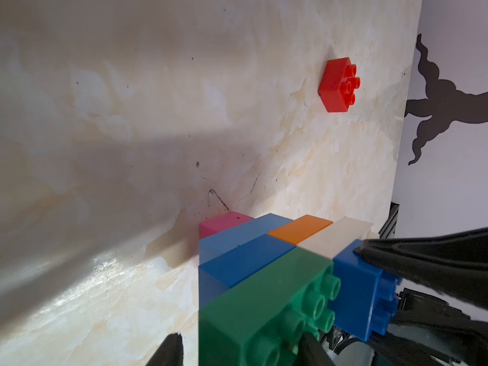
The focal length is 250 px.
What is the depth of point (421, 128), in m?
0.559
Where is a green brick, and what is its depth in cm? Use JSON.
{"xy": [254, 321], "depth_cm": 7.8}
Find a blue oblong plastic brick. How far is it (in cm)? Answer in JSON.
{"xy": [237, 264], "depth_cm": 10.9}
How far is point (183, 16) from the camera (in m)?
0.116
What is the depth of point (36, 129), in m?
0.085
